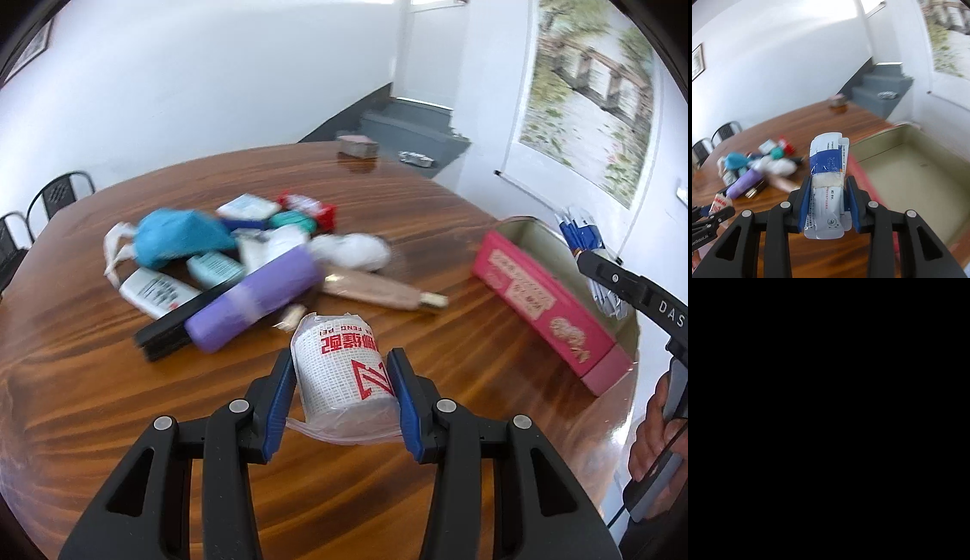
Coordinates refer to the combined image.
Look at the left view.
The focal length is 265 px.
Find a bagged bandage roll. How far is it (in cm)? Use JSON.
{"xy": [342, 366], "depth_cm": 9.8}
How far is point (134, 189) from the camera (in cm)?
45.0
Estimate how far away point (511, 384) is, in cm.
18.5
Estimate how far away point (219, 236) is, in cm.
23.8
